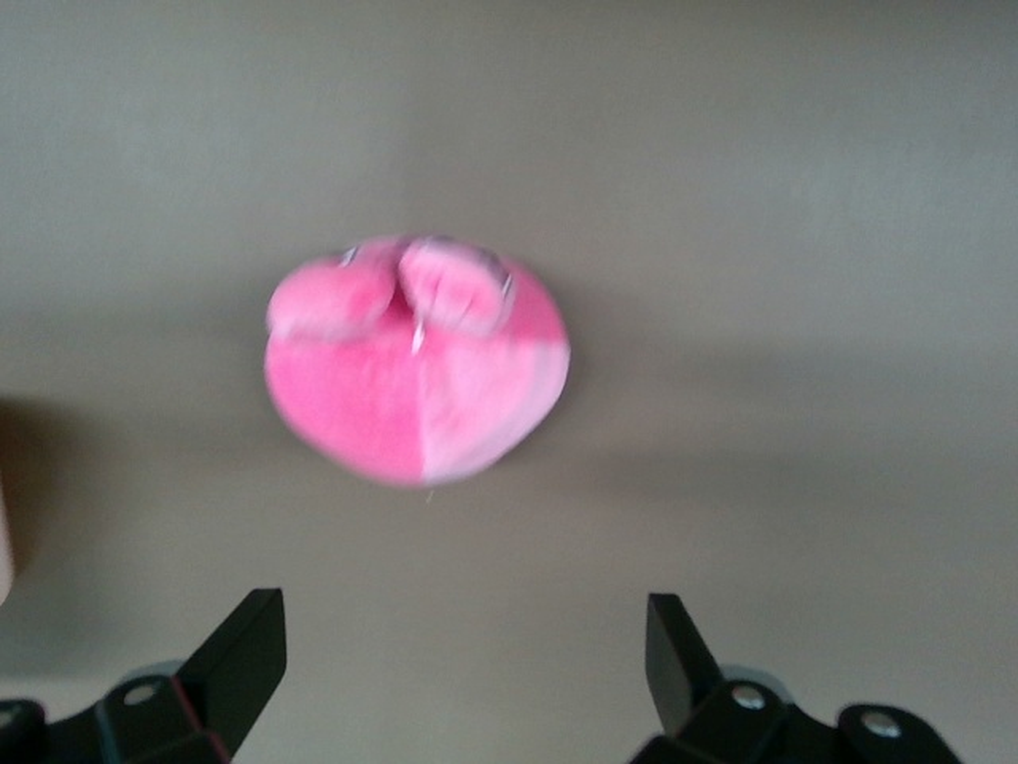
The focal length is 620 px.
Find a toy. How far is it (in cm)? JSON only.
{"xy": [419, 350], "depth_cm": 31.4}
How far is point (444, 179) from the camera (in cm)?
43.2
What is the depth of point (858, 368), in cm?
47.0
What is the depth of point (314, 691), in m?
0.532
